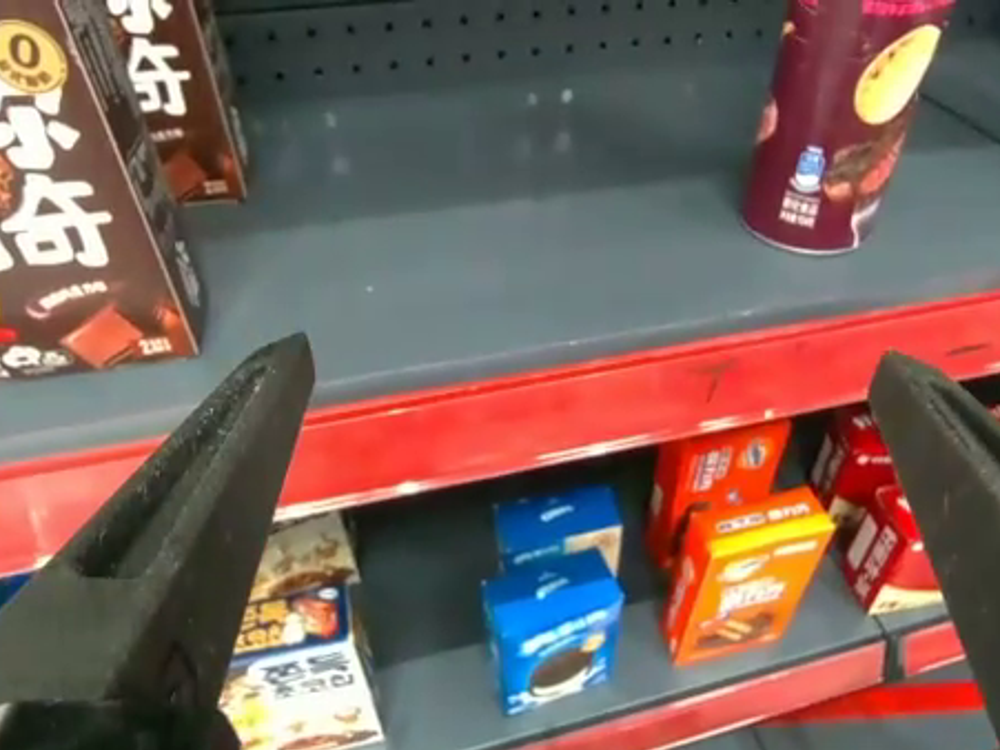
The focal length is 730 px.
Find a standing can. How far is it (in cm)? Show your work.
Position in the image: (834, 134)
Endpoints: (769, 102), (905, 133)
Apparent size = √((905 - 769)² + (133 - 102)²) = 139 px
Physical size ≈ 6.1 cm
Depth = focal length × physical size / apparent size = 730 × 6.1 / 139 = 32.0 cm
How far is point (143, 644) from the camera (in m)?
0.071
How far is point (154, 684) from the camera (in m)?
0.073
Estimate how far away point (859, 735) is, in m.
0.981
